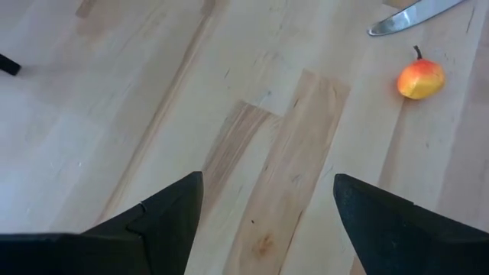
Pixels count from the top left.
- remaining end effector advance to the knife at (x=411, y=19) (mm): 149
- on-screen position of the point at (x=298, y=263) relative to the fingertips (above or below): below
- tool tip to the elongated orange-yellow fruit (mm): 156
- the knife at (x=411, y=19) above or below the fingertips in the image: above
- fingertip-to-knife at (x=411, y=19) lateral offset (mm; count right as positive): 138
